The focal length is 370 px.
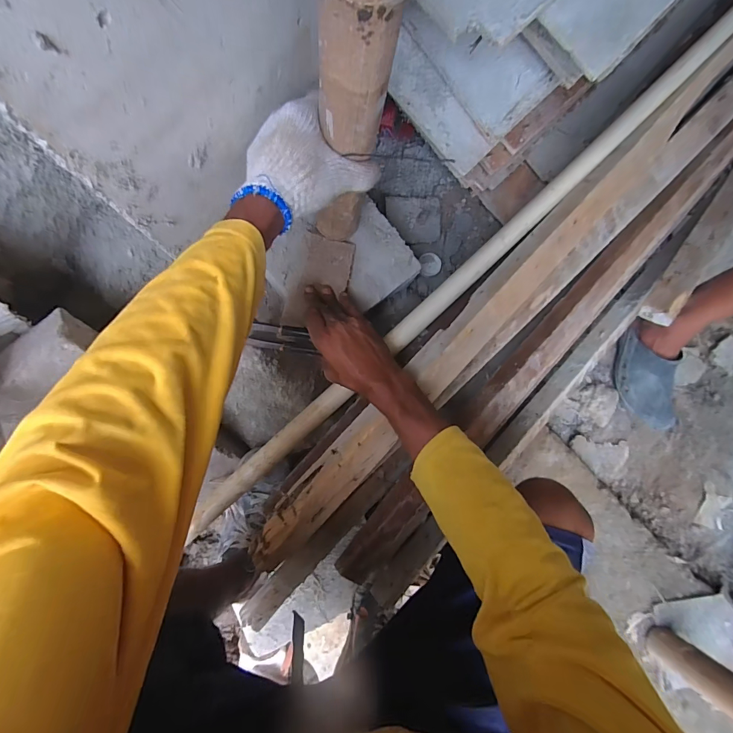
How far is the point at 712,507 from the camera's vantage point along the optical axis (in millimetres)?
826

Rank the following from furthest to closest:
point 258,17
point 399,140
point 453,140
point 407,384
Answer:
point 399,140 → point 453,140 → point 407,384 → point 258,17

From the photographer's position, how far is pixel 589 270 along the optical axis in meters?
0.652

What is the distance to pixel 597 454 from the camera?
78.3 cm

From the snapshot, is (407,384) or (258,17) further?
(407,384)

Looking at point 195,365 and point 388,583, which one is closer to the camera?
point 195,365

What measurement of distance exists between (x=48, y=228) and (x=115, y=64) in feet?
1.213

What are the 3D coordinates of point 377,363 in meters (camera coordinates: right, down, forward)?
(0.013, -0.003, 0.450)

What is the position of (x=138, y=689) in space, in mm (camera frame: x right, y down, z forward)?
(-133, 189, 216)

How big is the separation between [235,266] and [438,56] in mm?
465

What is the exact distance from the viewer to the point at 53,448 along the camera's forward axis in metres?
0.188

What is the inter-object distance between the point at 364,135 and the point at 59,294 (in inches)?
21.65

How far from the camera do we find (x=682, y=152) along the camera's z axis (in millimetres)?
666

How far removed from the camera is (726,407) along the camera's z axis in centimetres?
85.6

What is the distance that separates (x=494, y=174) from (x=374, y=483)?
57.7 cm

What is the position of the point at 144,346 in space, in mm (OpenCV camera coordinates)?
(-139, -12, 232)

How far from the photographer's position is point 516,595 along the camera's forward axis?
0.316 m

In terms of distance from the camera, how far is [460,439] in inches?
15.37

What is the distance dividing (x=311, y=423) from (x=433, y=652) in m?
0.328

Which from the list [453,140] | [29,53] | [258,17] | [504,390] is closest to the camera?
[29,53]

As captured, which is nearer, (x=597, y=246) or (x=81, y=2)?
(x=81, y=2)

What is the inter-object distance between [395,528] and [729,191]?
900mm

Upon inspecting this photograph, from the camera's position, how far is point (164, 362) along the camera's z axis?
0.761ft
